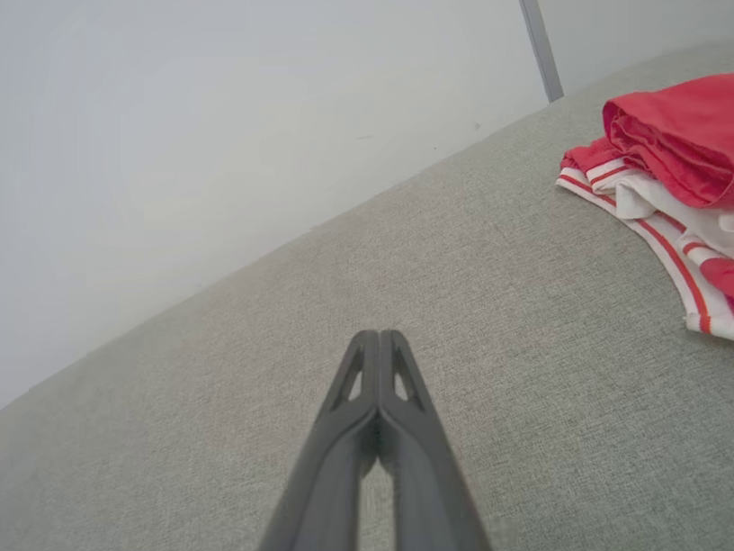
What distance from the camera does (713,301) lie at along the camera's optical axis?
18.3 cm

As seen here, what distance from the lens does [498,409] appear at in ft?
0.655

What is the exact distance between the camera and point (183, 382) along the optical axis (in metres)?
0.346

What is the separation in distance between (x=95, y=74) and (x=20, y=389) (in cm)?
63.8

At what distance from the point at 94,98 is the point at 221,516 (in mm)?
558

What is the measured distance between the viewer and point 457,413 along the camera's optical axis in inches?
8.20

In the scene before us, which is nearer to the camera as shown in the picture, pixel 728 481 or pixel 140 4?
pixel 728 481

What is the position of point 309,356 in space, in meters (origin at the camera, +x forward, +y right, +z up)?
(0.289, -0.037, -0.052)

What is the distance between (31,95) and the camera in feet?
1.824

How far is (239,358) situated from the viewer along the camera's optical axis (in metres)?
0.327

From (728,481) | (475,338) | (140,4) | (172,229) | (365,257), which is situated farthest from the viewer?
(172,229)

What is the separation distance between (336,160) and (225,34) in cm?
20.8

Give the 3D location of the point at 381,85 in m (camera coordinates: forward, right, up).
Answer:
(0.575, 0.018, 0.248)

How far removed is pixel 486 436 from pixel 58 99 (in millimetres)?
653

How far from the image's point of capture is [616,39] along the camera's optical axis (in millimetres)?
578

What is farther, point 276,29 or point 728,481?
point 276,29

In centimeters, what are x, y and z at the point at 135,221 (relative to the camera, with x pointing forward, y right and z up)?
(66.4, -34.8, 8.0)

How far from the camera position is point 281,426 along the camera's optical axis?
0.843 feet

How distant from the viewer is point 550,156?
331 mm

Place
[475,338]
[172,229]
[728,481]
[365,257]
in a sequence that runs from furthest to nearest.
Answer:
[172,229] > [365,257] > [475,338] > [728,481]

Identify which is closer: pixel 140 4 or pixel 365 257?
pixel 365 257

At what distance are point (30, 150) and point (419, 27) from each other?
0.547m

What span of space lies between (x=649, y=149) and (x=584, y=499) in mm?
168
